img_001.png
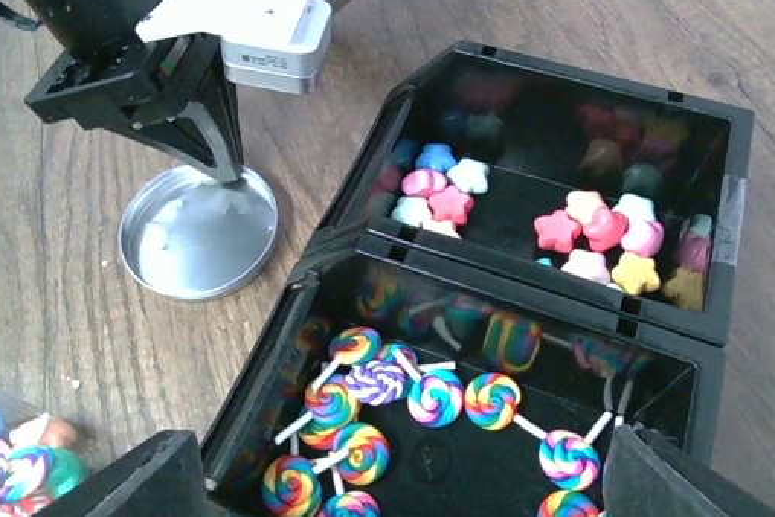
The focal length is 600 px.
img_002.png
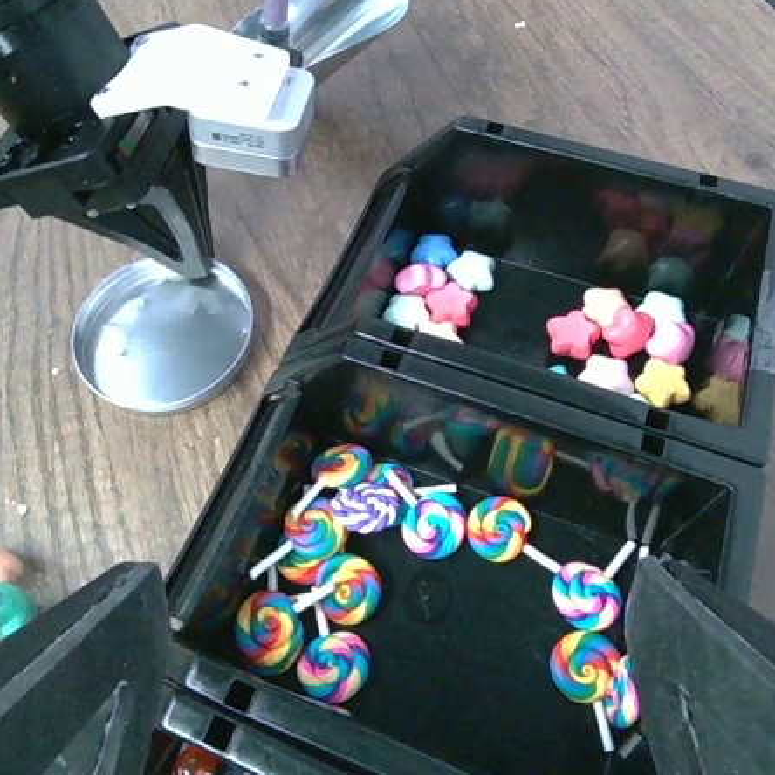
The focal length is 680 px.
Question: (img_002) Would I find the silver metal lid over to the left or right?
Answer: left

